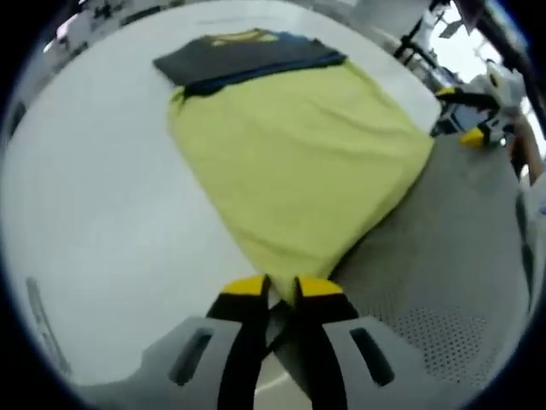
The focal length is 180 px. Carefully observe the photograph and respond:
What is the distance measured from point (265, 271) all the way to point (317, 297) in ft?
0.160

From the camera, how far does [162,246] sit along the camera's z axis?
0.372 feet

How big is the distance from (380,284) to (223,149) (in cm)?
19.1

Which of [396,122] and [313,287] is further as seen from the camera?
[396,122]

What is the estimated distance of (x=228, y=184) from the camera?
139mm

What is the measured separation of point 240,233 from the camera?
0.422 feet

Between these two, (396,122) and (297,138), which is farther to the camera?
(396,122)

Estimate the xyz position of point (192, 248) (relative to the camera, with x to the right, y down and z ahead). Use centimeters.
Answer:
(-6.3, 3.6, 11.9)

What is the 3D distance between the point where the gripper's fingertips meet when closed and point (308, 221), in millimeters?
46

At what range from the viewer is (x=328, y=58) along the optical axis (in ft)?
0.815

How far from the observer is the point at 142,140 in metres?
0.137

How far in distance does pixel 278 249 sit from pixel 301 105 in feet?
0.529

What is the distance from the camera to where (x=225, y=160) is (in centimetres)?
14.6

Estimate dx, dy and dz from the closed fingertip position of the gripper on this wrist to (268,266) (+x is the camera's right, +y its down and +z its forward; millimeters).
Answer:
(-5, -3, -1)

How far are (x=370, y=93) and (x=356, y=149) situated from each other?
16.3 centimetres

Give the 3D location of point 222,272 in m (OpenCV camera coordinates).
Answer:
(-0.041, 0.051, 0.118)

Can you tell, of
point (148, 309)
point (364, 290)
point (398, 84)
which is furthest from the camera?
point (398, 84)

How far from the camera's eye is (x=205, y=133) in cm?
15.1

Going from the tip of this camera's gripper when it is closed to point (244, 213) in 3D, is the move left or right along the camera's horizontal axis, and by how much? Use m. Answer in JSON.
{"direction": "left", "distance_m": 0.023}

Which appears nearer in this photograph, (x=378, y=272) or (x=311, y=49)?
(x=378, y=272)

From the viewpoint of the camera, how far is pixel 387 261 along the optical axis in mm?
149

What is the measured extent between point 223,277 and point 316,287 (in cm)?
6.5

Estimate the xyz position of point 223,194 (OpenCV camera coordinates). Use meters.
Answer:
(-0.043, -0.005, 0.136)

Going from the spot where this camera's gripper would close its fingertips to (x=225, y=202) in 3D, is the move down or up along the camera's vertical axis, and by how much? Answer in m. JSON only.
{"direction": "up", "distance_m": 0.049}

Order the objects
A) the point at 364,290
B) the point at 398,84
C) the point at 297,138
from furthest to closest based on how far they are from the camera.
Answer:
1. the point at 398,84
2. the point at 297,138
3. the point at 364,290

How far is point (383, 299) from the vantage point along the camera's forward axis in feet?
0.438

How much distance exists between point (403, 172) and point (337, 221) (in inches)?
5.25
